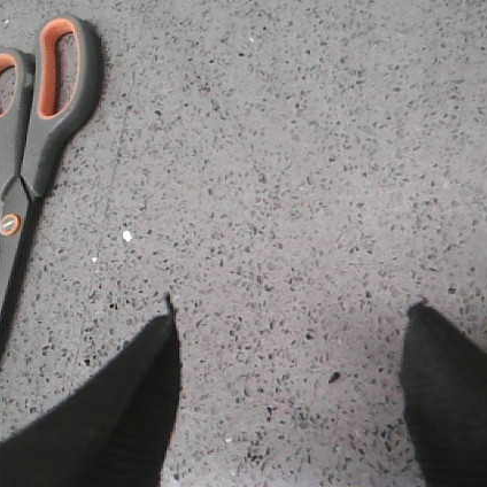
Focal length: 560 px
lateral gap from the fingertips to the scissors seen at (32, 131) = 13.1 cm left
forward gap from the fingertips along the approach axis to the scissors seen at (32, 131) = 18.2 cm
